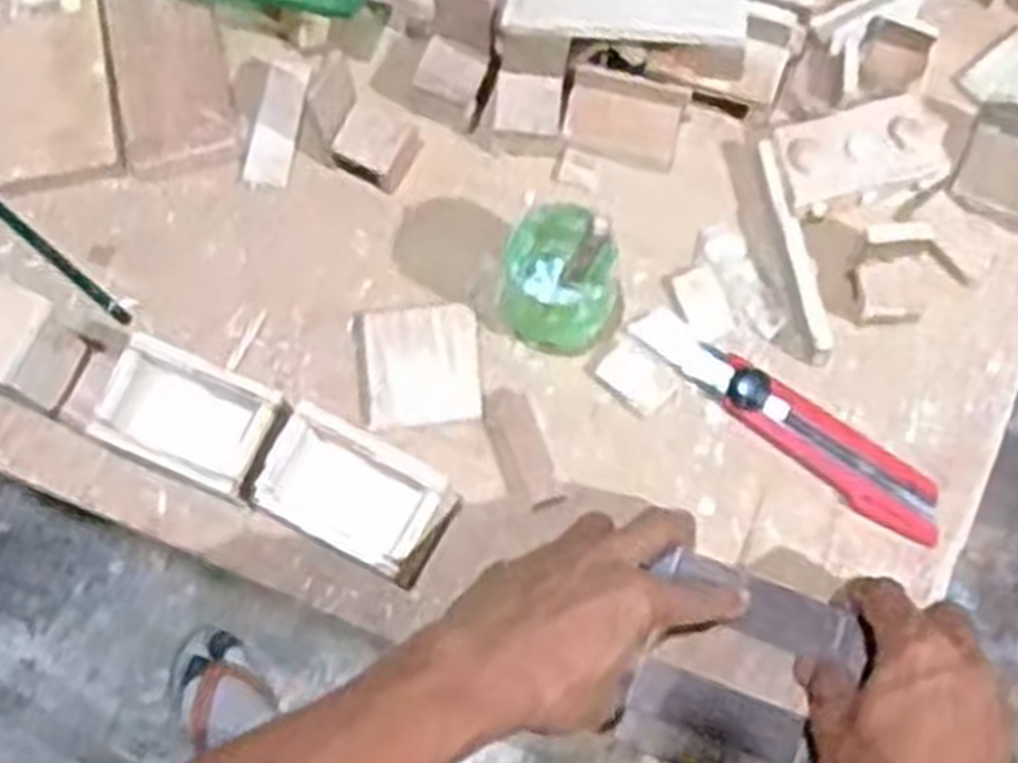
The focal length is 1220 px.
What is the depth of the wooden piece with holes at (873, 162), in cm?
66.8
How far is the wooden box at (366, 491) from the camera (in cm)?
62.6
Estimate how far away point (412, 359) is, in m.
0.654
